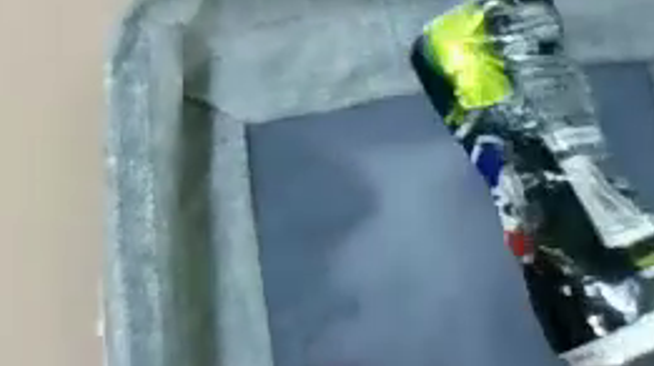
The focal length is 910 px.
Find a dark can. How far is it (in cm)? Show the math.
Location: (612, 294)
Opposite edges: (467, 1), (644, 355)
Apparent span = sqrt((644 - 467)^2 + (355 - 1)^2) = 396 px
Real span: about 13.0 cm
Depth = focal length * real span / apparent span = 910 * 13.0 / 396 = 29.9 cm
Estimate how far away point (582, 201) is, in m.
0.285
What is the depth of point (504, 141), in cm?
29.2
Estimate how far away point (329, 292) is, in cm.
34.6
